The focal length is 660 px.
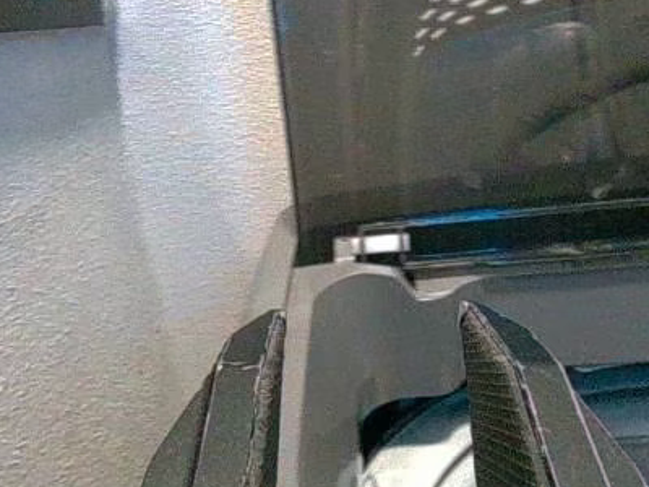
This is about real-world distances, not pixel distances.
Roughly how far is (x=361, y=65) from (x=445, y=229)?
4.28 inches

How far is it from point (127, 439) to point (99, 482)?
5.4 centimetres

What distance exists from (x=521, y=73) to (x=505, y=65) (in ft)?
0.036

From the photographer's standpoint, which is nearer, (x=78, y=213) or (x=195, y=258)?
(x=78, y=213)

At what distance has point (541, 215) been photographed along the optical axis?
0.396m

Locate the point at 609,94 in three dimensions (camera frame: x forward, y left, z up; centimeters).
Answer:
(39.3, -16.7, 8.7)

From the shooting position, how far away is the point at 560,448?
0.250 ft

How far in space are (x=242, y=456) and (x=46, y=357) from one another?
34.8 cm

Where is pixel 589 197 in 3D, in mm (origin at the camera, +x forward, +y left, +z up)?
(412, -163, 28)

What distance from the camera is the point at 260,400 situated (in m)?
0.084

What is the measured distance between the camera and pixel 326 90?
383 mm

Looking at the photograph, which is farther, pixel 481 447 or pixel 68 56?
pixel 68 56

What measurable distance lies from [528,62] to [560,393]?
0.338 metres

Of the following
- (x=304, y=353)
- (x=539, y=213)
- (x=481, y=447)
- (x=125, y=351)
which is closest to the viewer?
(x=481, y=447)

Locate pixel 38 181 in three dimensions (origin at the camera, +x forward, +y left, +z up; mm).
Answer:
(396, 176, 38)

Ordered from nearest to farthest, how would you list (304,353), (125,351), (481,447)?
(481,447), (304,353), (125,351)

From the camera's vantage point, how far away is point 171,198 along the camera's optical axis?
577mm

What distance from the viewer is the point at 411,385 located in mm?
393

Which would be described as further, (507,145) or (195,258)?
(195,258)

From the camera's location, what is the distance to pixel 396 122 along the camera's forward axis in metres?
0.391

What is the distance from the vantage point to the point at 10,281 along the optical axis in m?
0.356

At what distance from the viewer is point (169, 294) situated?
1.974 ft

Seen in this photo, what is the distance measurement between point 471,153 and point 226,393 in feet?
1.113
